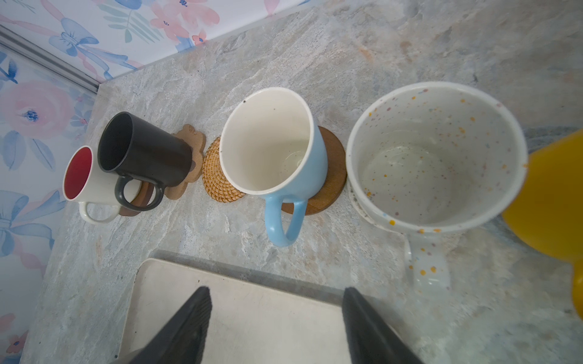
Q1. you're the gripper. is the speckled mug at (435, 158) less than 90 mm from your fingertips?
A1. No.

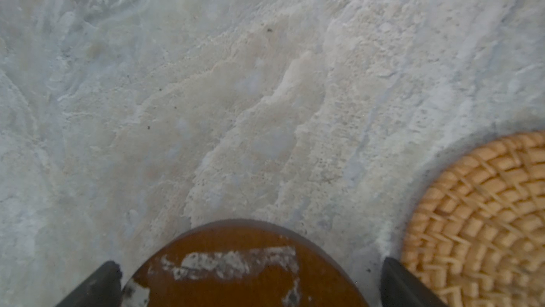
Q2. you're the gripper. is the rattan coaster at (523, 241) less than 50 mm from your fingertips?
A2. No.

